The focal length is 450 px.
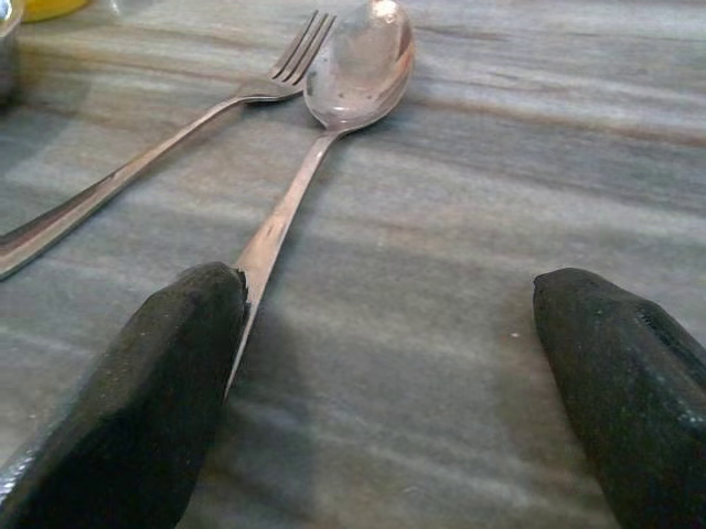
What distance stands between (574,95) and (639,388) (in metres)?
0.142

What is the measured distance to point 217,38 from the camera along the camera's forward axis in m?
0.222

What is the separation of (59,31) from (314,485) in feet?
0.871

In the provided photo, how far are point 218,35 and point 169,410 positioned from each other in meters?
0.214

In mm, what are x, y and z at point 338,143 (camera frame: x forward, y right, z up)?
(152, -4, 39)

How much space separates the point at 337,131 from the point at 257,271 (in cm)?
6.3

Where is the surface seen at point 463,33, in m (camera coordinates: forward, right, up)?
(0.214, 0.055, 0.109)

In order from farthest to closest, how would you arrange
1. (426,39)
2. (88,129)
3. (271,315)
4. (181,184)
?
(426,39) → (88,129) → (181,184) → (271,315)

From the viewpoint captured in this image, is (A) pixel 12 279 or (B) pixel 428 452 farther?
(A) pixel 12 279

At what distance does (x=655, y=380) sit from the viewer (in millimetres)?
61

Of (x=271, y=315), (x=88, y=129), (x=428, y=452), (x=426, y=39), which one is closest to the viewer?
(x=428, y=452)

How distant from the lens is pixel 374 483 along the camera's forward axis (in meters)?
0.080

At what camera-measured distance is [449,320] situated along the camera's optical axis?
4.04 inches

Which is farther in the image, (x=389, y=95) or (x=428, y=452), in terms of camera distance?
(x=389, y=95)

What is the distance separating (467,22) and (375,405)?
0.208 m

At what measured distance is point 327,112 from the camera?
154 mm

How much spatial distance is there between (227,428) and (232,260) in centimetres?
4.6

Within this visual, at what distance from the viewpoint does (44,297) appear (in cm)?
11.4

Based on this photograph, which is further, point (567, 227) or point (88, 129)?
point (88, 129)

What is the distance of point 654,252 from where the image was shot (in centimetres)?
11.3

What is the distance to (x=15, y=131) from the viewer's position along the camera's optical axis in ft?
0.561

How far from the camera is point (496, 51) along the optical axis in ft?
0.654

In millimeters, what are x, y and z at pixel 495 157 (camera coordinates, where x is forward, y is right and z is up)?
(145, 48, 33)
